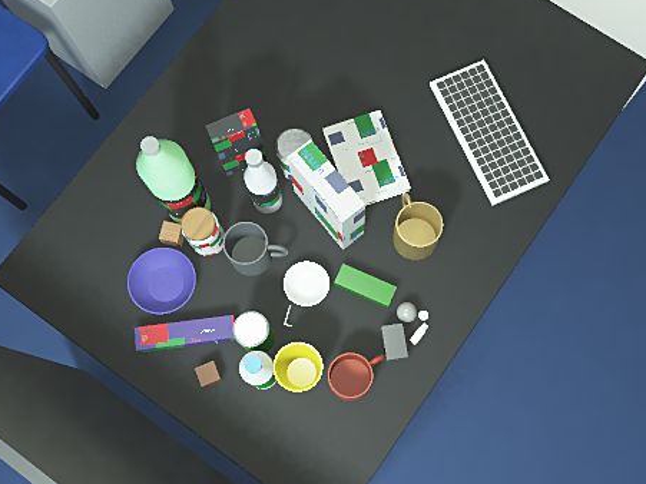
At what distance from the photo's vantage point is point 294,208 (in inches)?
60.71

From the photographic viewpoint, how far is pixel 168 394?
1.447m

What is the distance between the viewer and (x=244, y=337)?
1349 mm

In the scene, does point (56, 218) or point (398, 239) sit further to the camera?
point (56, 218)

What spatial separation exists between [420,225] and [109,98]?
4.742 feet

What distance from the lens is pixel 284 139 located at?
1.465 metres

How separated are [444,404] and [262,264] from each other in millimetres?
1017

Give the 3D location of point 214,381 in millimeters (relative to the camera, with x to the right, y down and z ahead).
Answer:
(-208, 267, 1413)

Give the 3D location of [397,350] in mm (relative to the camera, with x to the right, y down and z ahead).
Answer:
(143, 208, 1411)

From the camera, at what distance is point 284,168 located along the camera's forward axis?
150.5 centimetres

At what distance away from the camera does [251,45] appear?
5.405 ft

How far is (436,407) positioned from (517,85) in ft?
3.450

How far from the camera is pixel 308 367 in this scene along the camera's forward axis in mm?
1447

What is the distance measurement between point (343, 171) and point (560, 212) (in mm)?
1110

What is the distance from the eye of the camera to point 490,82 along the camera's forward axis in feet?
5.204

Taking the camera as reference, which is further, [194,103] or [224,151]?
[194,103]
